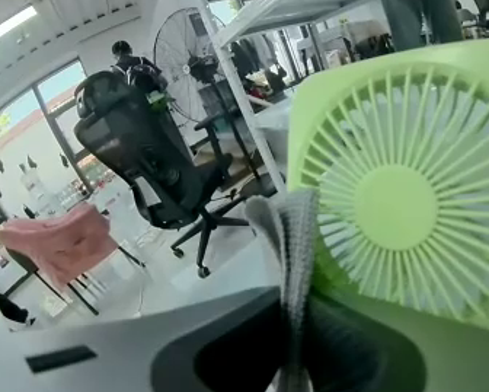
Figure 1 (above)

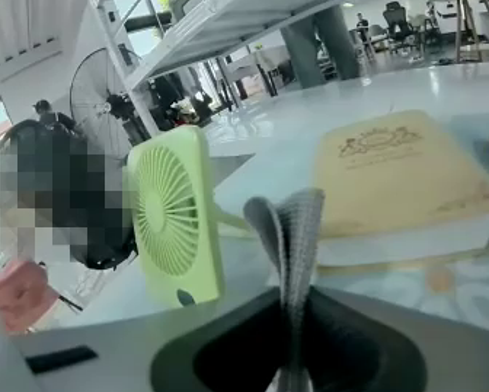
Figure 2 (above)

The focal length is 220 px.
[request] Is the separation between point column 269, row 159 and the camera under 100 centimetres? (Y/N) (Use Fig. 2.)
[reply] Y
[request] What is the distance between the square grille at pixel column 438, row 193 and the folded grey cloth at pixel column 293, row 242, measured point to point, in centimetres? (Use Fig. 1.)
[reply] 6.5 centimetres
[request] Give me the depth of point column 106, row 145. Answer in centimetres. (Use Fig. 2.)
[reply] 333.9 centimetres
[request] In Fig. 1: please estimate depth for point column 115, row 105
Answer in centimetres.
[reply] 85.3 centimetres
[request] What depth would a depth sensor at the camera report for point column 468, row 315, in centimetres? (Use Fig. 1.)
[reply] 6.3 centimetres
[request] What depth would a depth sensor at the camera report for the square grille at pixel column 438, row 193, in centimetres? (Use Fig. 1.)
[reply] 6.1 centimetres
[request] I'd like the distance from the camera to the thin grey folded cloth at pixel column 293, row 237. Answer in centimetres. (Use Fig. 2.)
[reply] 9.9 centimetres
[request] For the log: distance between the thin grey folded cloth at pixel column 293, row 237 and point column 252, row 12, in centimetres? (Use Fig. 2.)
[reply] 80.9 centimetres
